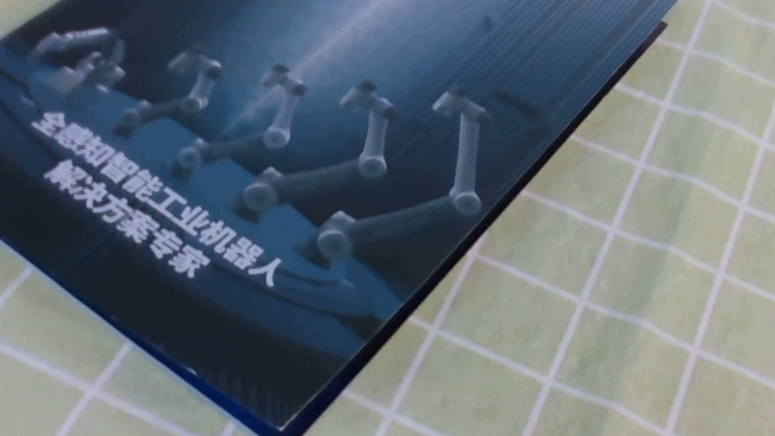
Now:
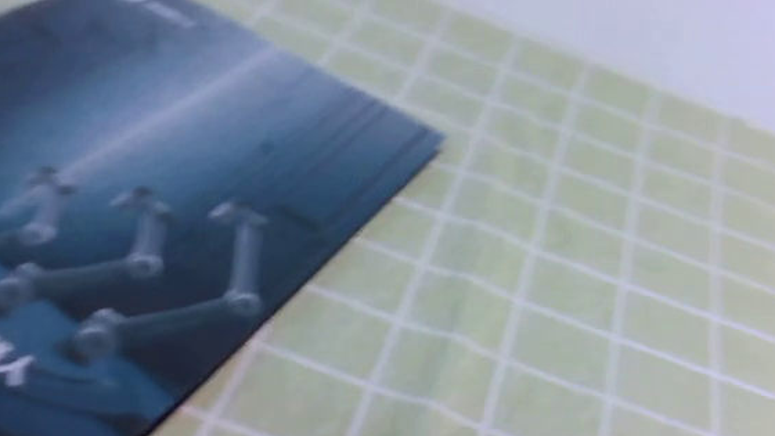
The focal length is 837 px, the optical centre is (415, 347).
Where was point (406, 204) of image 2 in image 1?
[626, 92]
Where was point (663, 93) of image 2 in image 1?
out of view
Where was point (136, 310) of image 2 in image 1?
[368, 212]
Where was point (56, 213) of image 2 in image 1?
[291, 115]
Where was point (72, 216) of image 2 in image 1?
[307, 115]
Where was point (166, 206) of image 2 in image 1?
[389, 103]
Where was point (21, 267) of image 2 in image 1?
[265, 172]
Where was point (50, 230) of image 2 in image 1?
[287, 133]
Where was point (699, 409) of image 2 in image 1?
out of view
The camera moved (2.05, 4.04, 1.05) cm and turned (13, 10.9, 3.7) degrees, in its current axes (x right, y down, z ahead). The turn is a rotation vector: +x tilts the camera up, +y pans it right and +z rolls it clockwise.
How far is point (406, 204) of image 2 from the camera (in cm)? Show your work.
In image 1: (626, 92)
Lens distortion: small
Without the rotation = (626, 92) rotated by (-13, -10.9, -3.7) degrees = (447, 287)
Shift in y = 287 - 204 = 83 px
Pixels from centre = 287 - 347 = -60 px
Depth = (focal length * move down - pixels from centre * move ahead) / shift = (837 * 4.04 - (-60) * 1.05) / 83 = (3381.48 - (-63)) / 83 = 3444.48 / 83 = 41.5 cm
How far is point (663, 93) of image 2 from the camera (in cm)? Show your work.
In image 1: out of view, so can't triangulate
Estimated depth ≈ 55.7 cm
